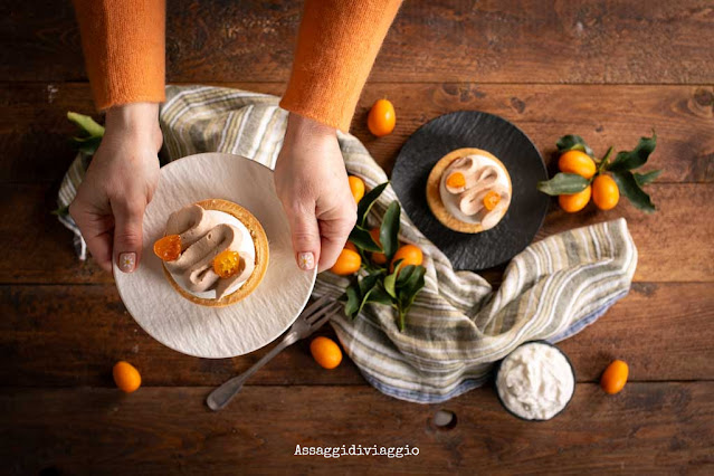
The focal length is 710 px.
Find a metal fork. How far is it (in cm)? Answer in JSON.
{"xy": [289, 339], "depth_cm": 76.4}
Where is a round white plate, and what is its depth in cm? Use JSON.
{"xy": [241, 314], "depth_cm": 62.8}
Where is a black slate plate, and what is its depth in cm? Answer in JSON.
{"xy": [510, 156], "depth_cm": 80.6}
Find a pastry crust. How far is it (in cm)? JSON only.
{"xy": [259, 256], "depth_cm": 62.6}
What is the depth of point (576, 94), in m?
0.832
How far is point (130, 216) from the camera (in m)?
0.610
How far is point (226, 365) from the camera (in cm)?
79.4
